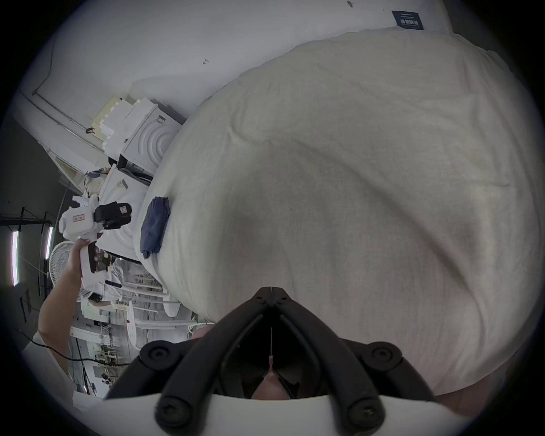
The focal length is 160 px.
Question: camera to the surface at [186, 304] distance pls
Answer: 0.264 meters.

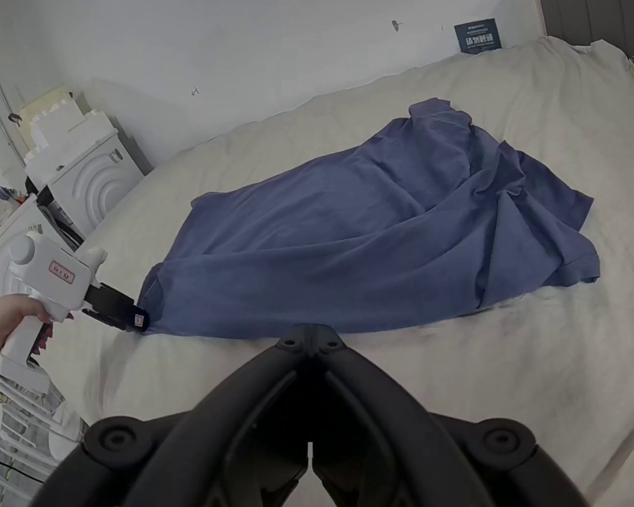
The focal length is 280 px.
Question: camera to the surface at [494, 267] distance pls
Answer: 0.224 meters.

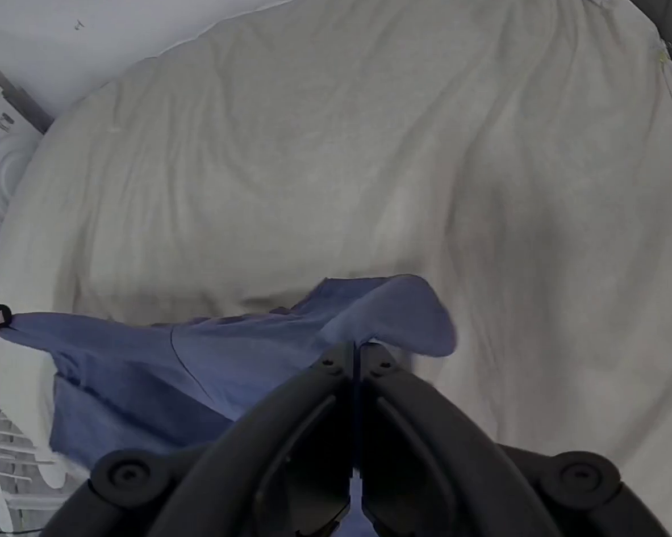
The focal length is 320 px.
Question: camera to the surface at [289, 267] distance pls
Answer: 0.355 meters.

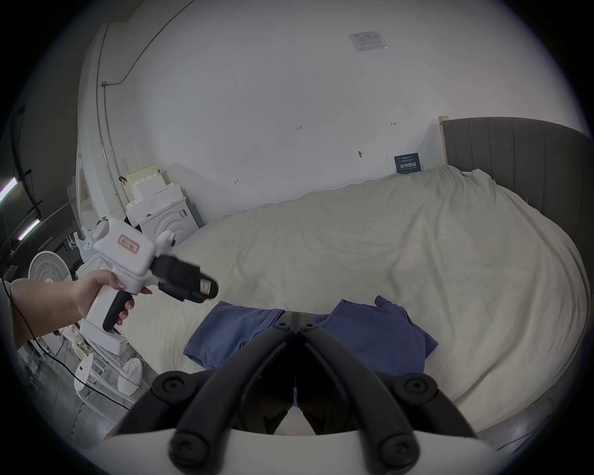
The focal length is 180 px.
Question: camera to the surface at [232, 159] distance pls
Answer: 1.267 meters.

